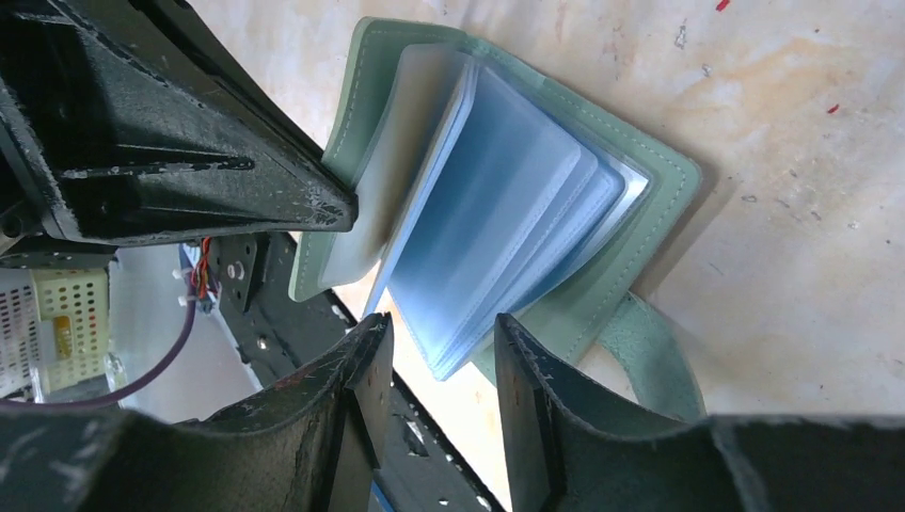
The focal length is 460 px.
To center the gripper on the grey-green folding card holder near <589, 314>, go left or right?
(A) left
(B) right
(B)

